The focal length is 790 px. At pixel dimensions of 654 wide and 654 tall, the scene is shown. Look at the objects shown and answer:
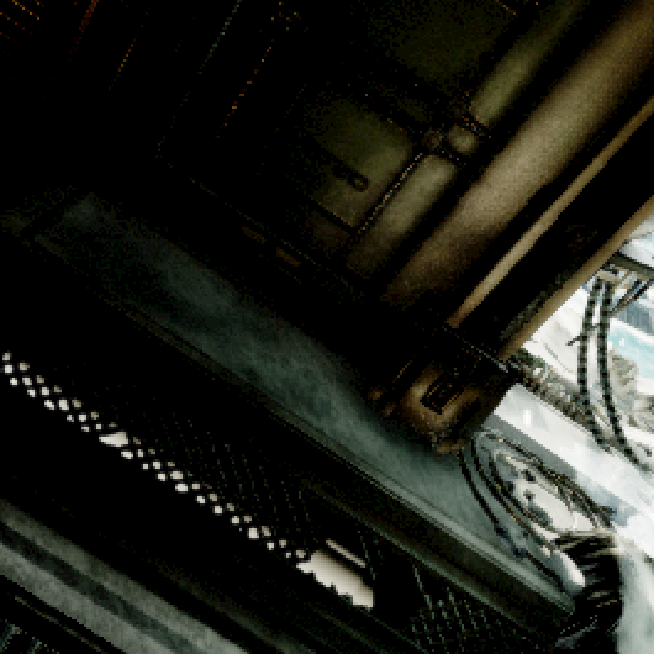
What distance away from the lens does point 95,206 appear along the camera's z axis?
10.6 ft

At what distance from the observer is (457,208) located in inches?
135

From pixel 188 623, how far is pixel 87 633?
1.33 ft

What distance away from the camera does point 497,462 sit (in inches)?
145

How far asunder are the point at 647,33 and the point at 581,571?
1928 millimetres

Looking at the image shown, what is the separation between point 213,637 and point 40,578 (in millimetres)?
603

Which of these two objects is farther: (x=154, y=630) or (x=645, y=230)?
(x=645, y=230)

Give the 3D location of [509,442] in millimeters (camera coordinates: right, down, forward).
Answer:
(799, 564, 3885)

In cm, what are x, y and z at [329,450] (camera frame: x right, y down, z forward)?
(-1, 46, 287)

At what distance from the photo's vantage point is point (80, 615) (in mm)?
2156

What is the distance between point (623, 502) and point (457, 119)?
2.13 meters

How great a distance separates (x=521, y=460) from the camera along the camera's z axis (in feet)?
12.5

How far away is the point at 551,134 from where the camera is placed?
330 cm

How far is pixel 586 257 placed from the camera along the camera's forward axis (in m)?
3.29

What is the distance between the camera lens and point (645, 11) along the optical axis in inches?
123

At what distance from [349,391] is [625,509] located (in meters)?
1.70

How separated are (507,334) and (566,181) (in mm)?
623

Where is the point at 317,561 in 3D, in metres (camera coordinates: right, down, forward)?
(-0.08, 1.29, 4.25)

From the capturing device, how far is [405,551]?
9.45ft
